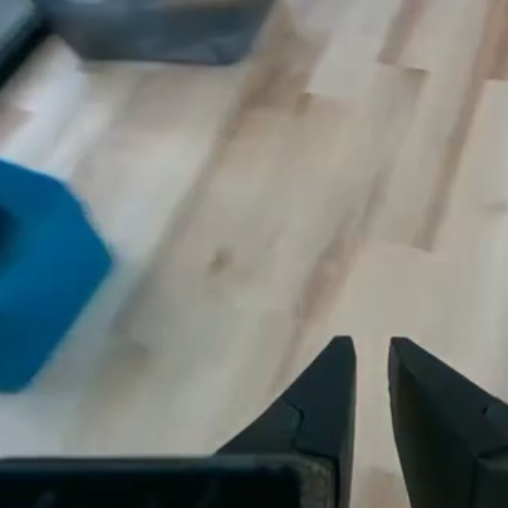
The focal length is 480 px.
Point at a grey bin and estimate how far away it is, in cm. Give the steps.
Location: (139, 30)
Opposite edges: (57, 32), (258, 32)
Apparent span = 258 - 57 = 201 px
True span ~ 17.6 cm
Distance = focal length * true span / apparent span = 480 * 17.6 / 201 = 42.0 cm
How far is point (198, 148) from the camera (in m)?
0.364
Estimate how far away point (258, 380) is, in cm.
27.4
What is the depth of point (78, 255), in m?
0.287
